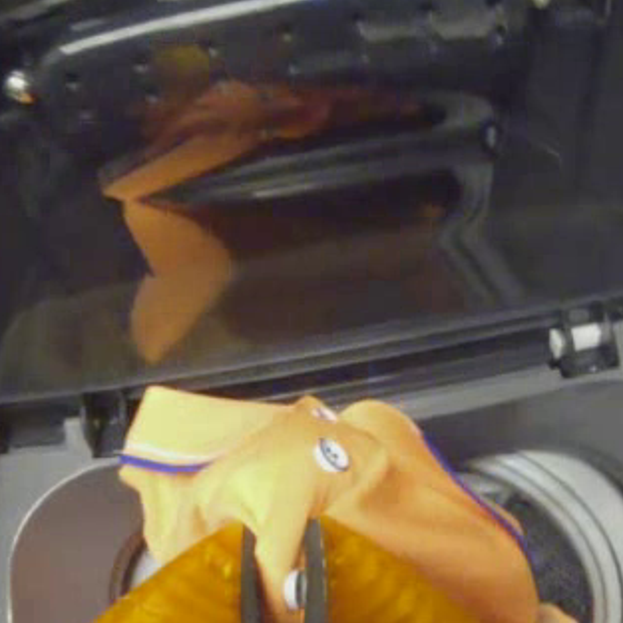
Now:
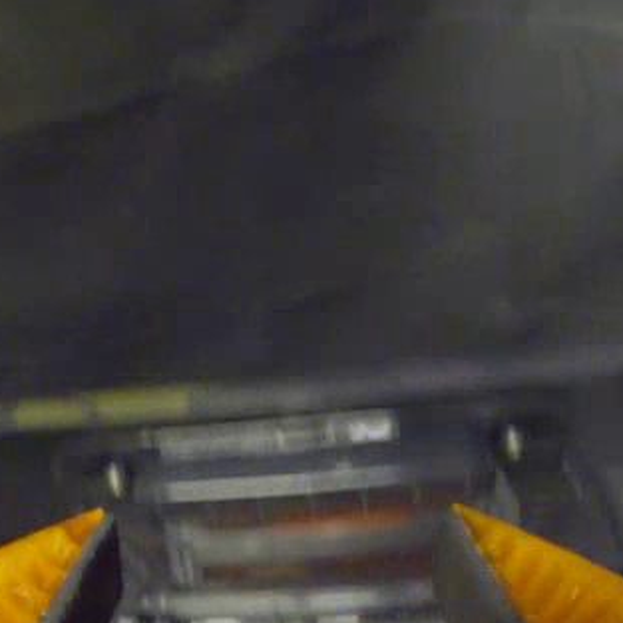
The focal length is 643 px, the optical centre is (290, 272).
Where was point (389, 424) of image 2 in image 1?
moved
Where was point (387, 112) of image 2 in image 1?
out of view
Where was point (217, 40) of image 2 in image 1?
out of view
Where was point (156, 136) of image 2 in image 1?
out of view
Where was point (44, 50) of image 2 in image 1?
out of view
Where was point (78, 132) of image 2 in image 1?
out of view
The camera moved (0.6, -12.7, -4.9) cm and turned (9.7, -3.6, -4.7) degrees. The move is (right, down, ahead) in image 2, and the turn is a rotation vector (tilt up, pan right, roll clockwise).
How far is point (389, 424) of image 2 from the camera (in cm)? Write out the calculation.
Same point in image 1: it moved, so can't triangulate
Estimated depth ≈ 22.0 cm
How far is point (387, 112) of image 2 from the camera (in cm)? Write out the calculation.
Same point in image 1: out of view, so can't triangulate
Estimated depth ≈ 56.5 cm
